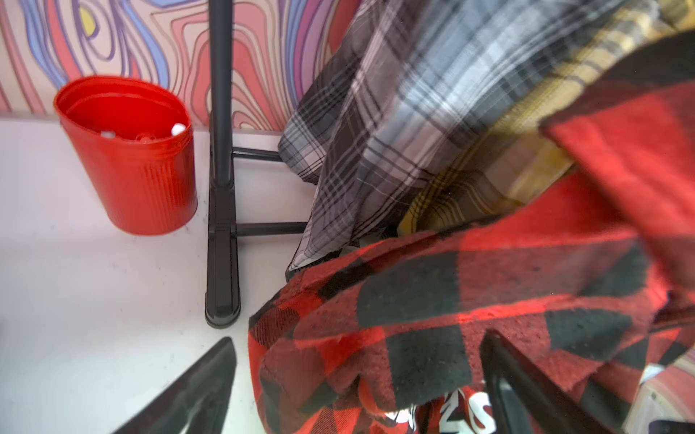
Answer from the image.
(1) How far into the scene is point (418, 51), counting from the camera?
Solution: approx. 0.139 m
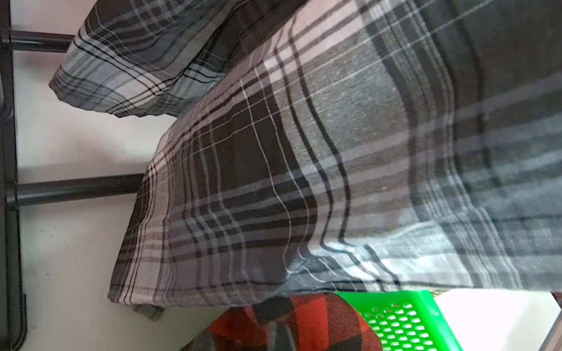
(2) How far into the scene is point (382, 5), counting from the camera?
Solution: approx. 0.119 m
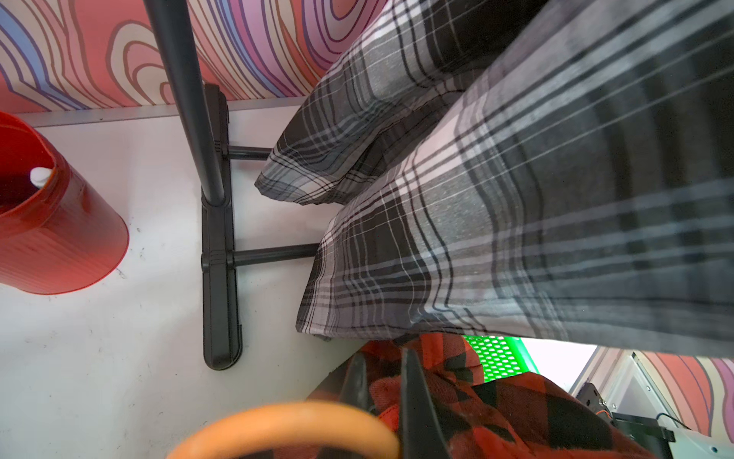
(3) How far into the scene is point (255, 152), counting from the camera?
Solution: approx. 0.401 m
